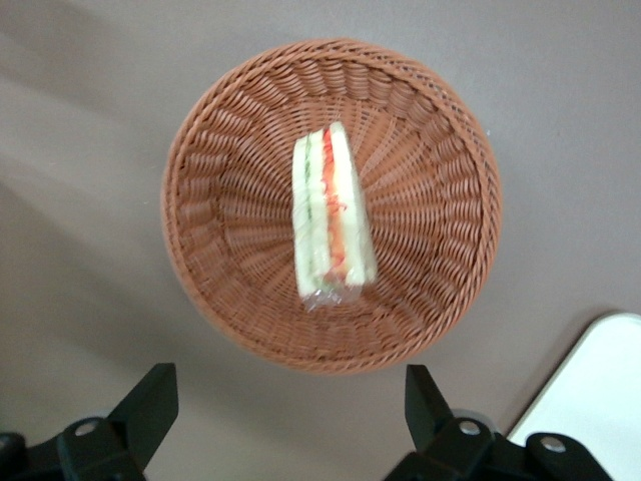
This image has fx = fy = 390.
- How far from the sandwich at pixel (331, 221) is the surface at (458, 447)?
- 200 millimeters
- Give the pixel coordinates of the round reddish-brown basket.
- (221, 131)
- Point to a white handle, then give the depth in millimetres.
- I can't tell, because I don't see any white handle.
